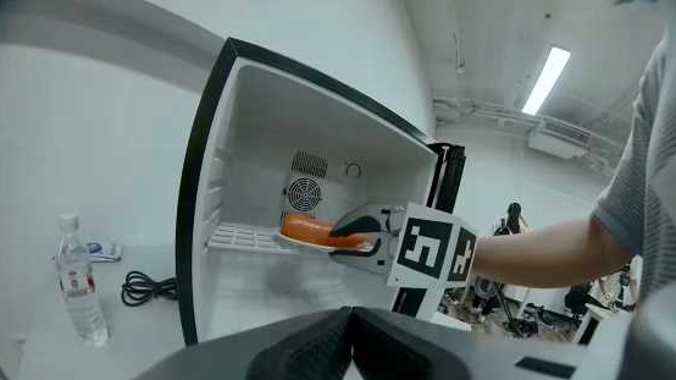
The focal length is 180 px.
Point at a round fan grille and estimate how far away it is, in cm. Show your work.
Pixel: (303, 192)
Edge pixels: (288, 194), (320, 194)
Apparent size = 320 - 288 = 32 px
Real size ≈ 7.8 cm
Distance = focal length · real size / apparent size = 180 · 7.8 / 32 = 43.9 cm
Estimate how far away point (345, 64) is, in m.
0.931
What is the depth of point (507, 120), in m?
2.397
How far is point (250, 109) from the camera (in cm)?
27.4
